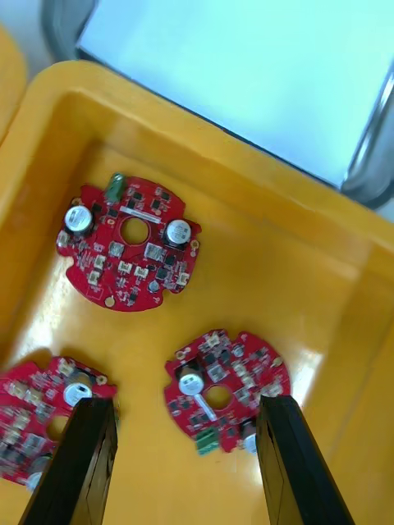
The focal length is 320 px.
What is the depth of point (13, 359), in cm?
21.7
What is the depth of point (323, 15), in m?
0.24
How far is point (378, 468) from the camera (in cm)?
22.6
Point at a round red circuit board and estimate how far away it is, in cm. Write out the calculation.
Location: (248, 367)
Endpoints: (181, 428), (263, 339)
Apparent span = sqrt((263 - 181)^2 + (428 - 339)^2) = 121 px
Actual span: about 8.9 cm
Depth = focal length * actual span / apparent span = 320 * 8.9 / 121 = 23.5 cm
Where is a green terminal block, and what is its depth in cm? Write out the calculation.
Location: (205, 441)
Endpoints: (196, 446), (218, 435)
Apparent span = sqrt((218 - 196)^2 + (446 - 435)^2) = 25 px
Actual span: about 1.7 cm
Depth = focal length * actual span / apparent span = 320 * 1.7 / 25 = 21.8 cm
